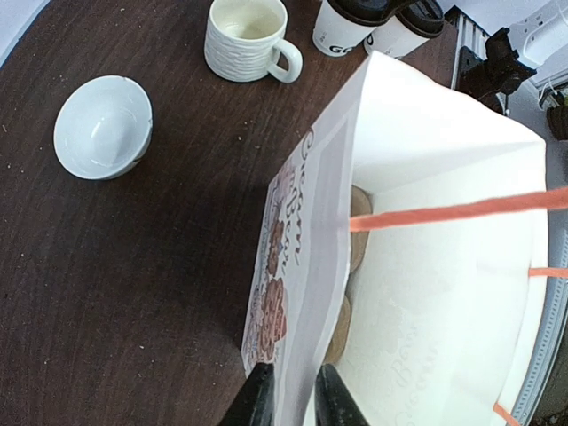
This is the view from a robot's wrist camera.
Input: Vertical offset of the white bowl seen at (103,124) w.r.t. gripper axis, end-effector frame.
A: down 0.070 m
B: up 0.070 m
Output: B
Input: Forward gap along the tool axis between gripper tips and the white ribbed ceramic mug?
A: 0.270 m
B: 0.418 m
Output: A
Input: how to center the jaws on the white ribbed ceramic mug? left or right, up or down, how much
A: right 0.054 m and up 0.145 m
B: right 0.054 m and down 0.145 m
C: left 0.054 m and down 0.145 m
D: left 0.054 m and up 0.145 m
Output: D
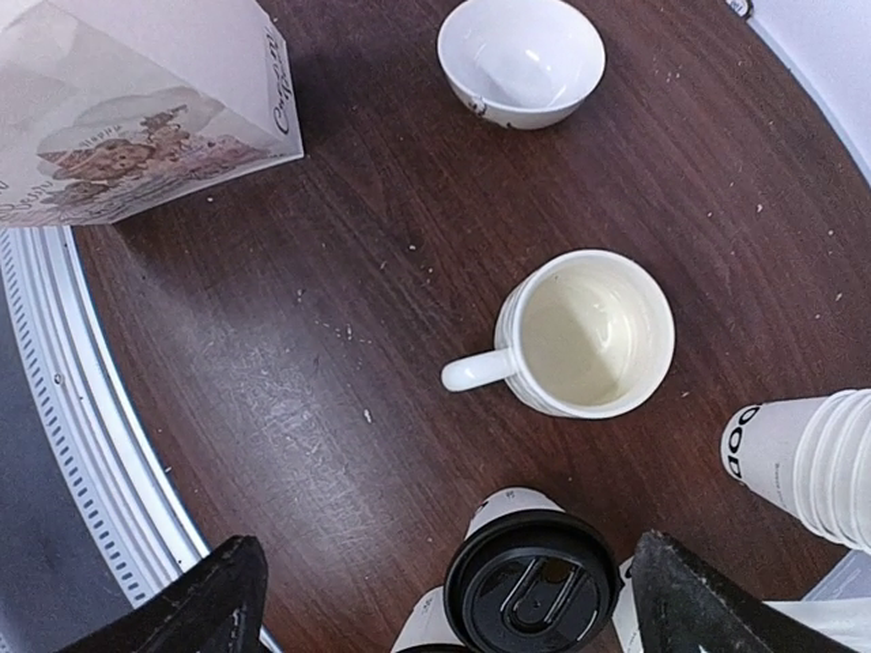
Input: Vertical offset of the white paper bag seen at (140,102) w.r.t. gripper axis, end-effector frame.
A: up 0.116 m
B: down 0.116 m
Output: A
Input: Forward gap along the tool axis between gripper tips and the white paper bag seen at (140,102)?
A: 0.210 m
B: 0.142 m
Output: B
